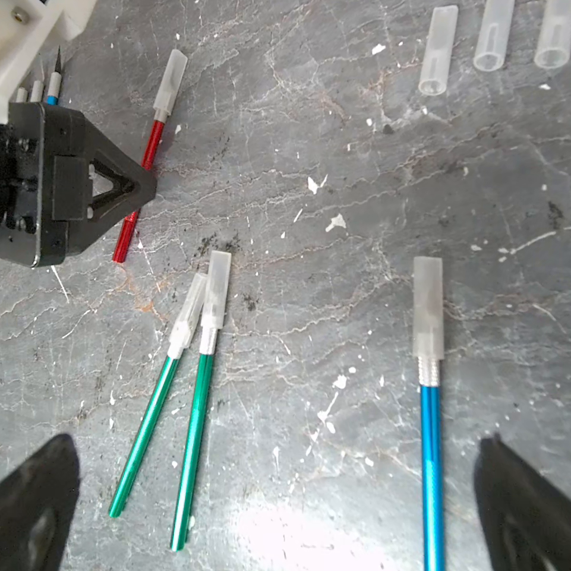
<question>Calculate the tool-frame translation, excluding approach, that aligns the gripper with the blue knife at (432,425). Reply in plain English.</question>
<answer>Go 6.1cm to the right and 5.3cm down.</answer>
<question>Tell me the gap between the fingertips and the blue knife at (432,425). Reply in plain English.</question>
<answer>9.5cm from the fingertips.</answer>
